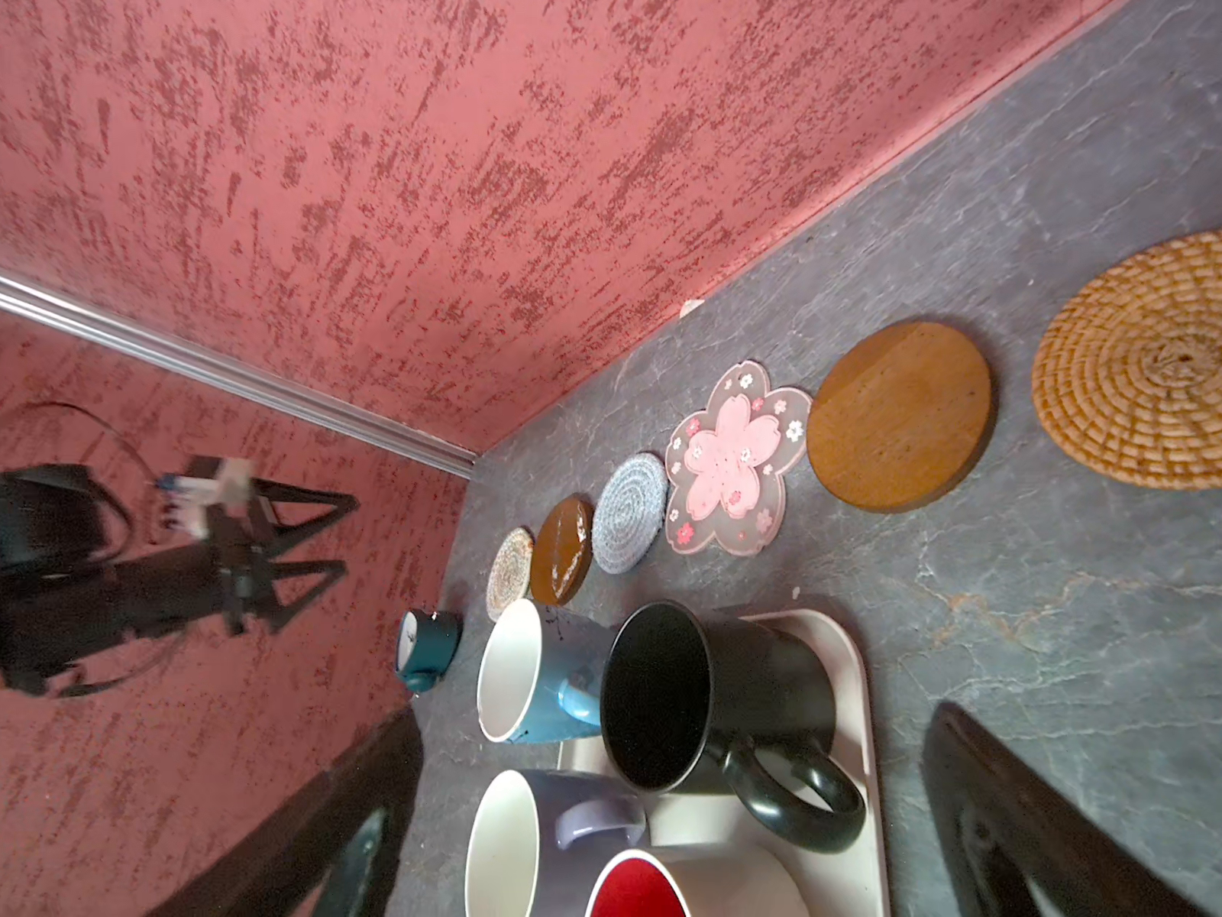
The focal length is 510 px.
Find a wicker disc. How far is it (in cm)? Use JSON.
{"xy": [1218, 358], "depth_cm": 20.5}
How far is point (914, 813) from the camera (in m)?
0.23
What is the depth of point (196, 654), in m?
0.65
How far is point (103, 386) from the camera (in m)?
0.66
